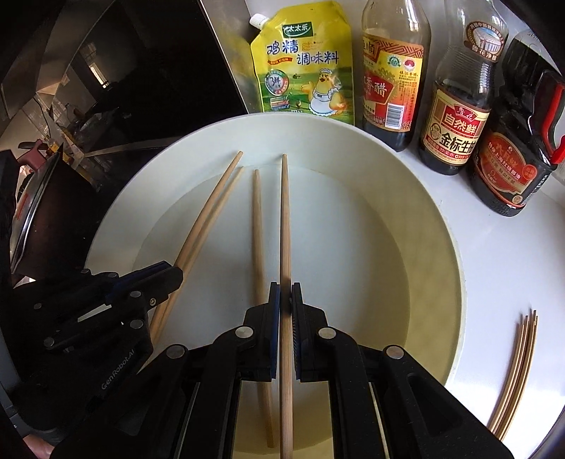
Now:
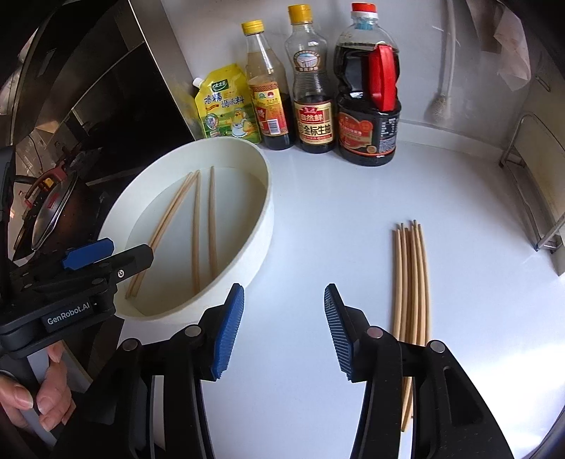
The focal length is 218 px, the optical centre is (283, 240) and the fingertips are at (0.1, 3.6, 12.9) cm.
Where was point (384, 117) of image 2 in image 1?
[548, 170]
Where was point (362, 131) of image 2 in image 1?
[521, 176]
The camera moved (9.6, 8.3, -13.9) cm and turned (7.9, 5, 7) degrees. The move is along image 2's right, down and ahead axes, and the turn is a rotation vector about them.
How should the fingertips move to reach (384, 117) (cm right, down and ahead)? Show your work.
Same point in image 1: (548, 170)
Lens distortion: too large to triangulate
Depth ≈ 23.8 cm
Right of the camera ≈ 13.7 cm
Down from the camera ≈ -16.7 cm
From the fingertips = (right, down, depth) − fingertips = (13.7, -16.7, 23.8) − (0.1, 3.6, 12.9) = (13.6, -20.3, 10.9) cm
Between the fingers? no
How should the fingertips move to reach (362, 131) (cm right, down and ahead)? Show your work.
Same point in image 1: (521, 176)
Lens distortion: too large to triangulate
Depth ≈ 26.7 cm
Right of the camera ≈ 11.1 cm
Down from the camera ≈ -15.5 cm
From the fingertips = (right, down, depth) − fingertips = (11.1, -15.5, 26.7) − (0.1, 3.6, 12.9) = (11.0, -19.1, 13.8) cm
Between the fingers? no
